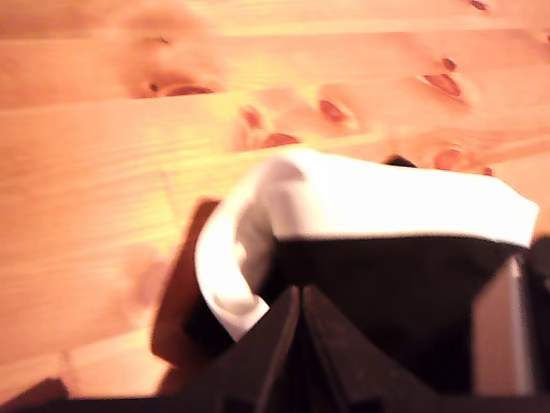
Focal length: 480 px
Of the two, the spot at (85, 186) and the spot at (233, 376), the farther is the spot at (85, 186).
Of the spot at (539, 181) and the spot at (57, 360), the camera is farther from the spot at (539, 181).
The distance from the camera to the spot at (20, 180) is 27.9 cm.
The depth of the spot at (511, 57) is 49.9 cm.
